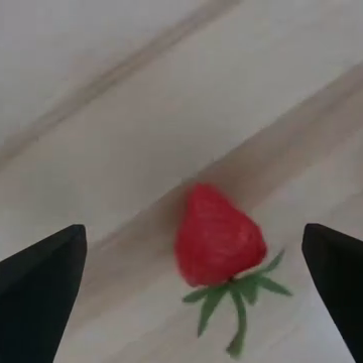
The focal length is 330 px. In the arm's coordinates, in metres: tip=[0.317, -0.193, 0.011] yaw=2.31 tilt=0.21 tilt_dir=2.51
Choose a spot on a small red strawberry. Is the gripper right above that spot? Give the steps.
Small red strawberry: at (218, 242)
Spot straight below the gripper: (197, 241)
Error right in the picture: about 0.003 m
Error up in the picture: about 0.004 m
Picture right, in the arm's axes = (cos(yaw), sin(yaw)) = (cos(2.31), sin(2.31)) = (-0.674, 0.739)
Picture up, in the arm's axes = (-sin(yaw), cos(yaw)) = (-0.739, -0.674)
Move = error right * picture right + error up * picture up = 0.003 * (-0.674, 0.739) + 0.004 * (-0.739, -0.674) = (-0.005, 0.000) m
New position = tip + move = (0.317, -0.193) + (-0.005, 0.000) = (0.312, -0.193) m
Length of the move = sqrt((-0.005)^2 + 0.000^2) = 0.005 m
Lined up (within 0.02 m)? 0.005 < 0.02, so yes
